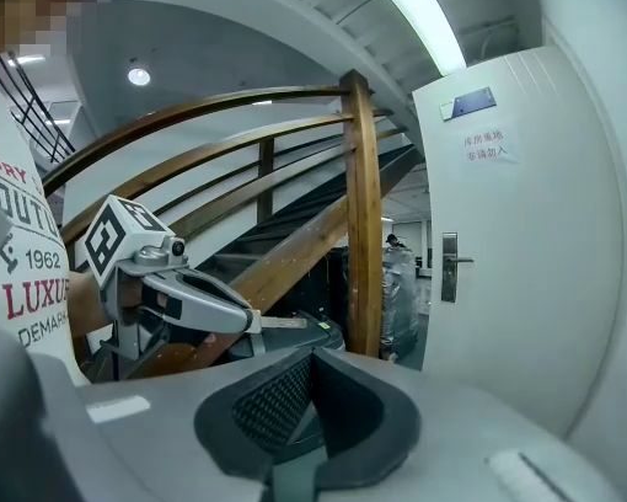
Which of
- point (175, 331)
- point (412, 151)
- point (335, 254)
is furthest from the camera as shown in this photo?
point (412, 151)

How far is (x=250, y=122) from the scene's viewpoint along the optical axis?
2098mm

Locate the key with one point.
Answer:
[284, 321]

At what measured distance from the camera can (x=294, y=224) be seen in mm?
1444

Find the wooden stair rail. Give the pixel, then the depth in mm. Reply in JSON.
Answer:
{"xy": [364, 217], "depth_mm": 1055}

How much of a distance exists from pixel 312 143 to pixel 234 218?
5.641ft

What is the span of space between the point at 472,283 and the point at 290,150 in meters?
2.563

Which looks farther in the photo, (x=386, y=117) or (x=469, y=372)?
(x=386, y=117)

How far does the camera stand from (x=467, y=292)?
0.716 meters

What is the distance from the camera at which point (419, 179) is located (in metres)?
3.172

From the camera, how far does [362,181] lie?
1061mm

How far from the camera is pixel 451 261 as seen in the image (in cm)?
78.3

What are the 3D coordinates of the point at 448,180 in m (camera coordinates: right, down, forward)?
(0.680, -0.367, 0.789)

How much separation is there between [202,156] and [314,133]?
2737 mm

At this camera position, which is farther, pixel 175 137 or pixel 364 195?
pixel 175 137

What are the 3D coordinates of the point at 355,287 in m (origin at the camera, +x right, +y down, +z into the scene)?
(0.257, 0.220, 1.095)

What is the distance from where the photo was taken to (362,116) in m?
1.053

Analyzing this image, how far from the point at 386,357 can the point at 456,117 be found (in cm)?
180.5

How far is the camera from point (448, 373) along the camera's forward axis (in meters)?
0.746
